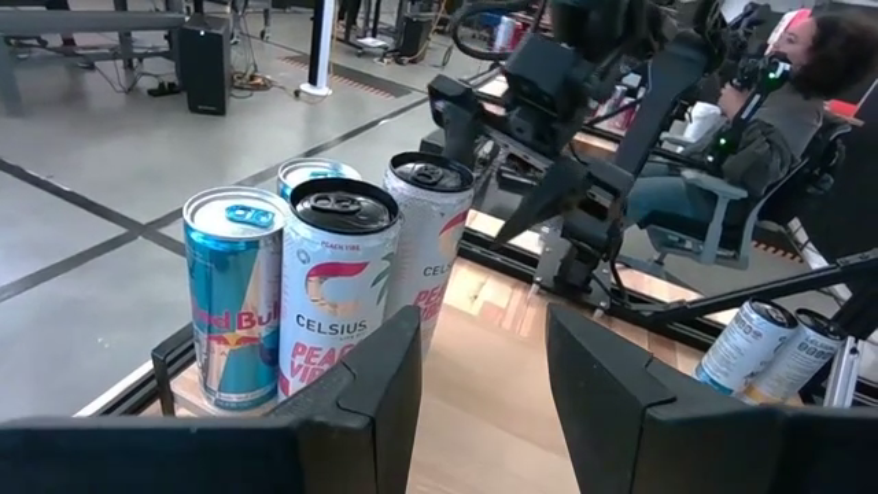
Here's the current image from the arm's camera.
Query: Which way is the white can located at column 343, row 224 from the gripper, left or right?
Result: Left.
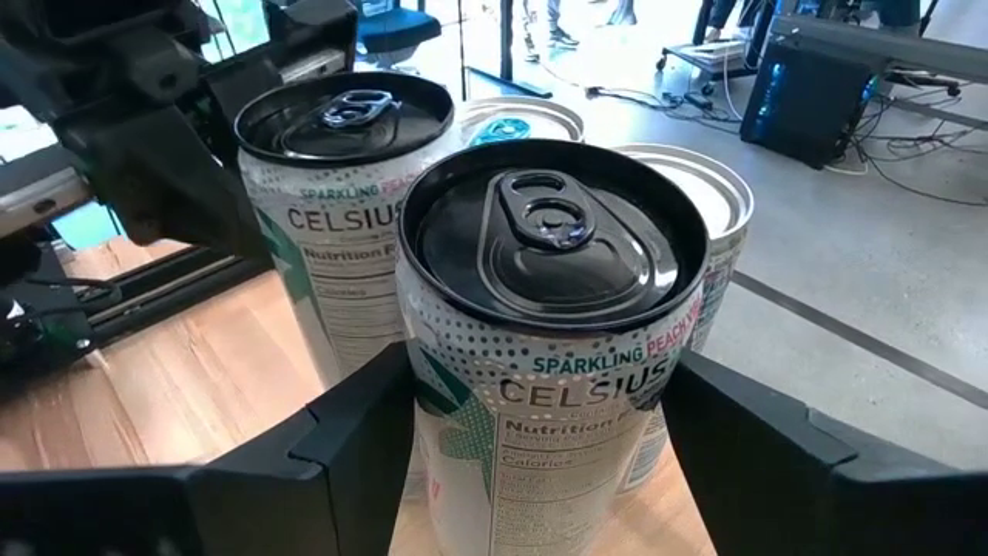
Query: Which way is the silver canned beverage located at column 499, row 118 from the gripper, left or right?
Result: Left.
